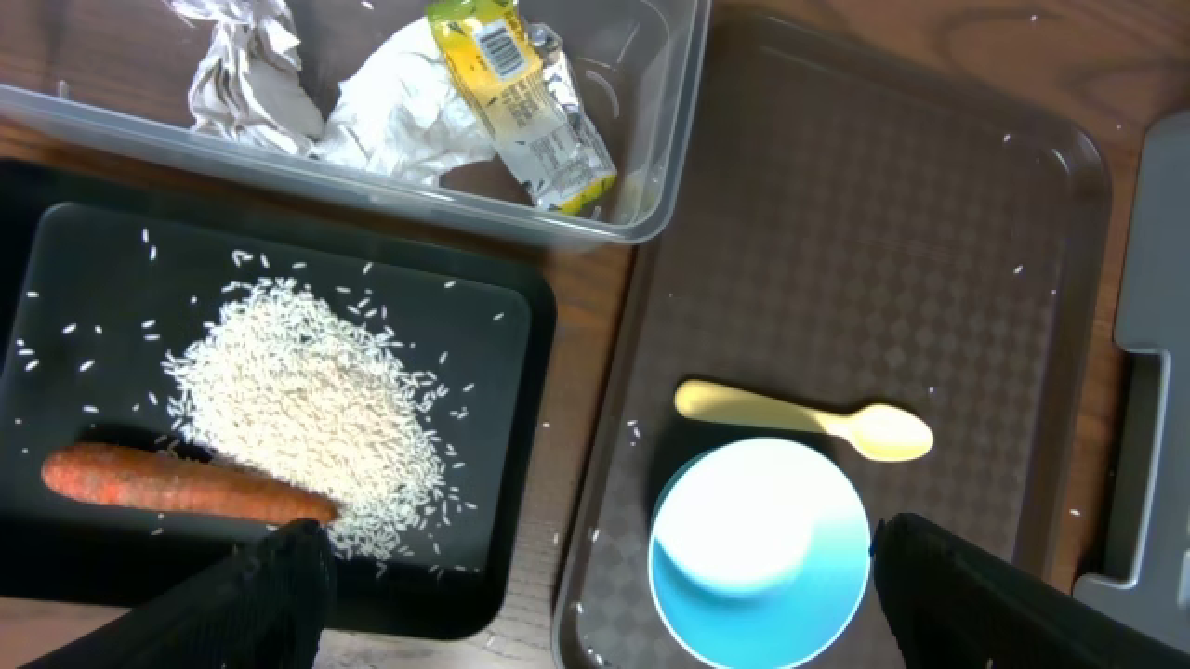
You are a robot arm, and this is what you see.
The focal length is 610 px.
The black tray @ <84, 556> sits thirty centimetres from the camera.
